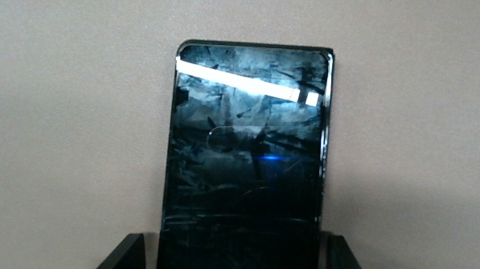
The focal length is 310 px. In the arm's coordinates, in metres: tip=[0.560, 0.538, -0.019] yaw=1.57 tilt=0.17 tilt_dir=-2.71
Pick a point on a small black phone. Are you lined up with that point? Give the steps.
Small black phone: pixel (240, 234)
Spot straight below the gripper: (238, 242)
Error right in the image ≈ 0.004 m
Error up in the image ≈ 0.012 m
Image right, in the arm's axes = (cos(yaw), sin(yaw)) = (cos(1.57), sin(1.57)) = (0.001, 1.000)
Image up, in the arm's axes = (-sin(yaw), cos(yaw)) = (-1.000, 0.001)
Move = error right · image right + error up · image up = 0.004 · (0.001, 1.000) + 0.012 · (-1.000, 0.001) = (-0.012, 0.004) m
Target = tip + move = (0.560, 0.538) + (-0.012, 0.004) = (0.548, 0.542) m
Length of the move = √((-0.012)² + 0.004²) = 0.013 m
Lined up (within 0.02 m)? 0.013 < 0.02, so yes
